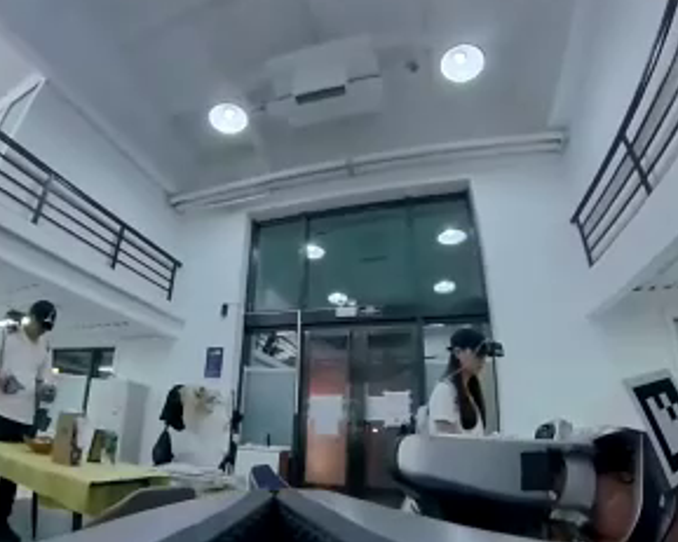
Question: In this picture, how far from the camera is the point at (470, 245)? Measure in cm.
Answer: 521 cm

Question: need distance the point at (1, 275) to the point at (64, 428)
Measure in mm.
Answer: 2832 mm

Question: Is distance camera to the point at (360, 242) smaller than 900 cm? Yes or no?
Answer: yes

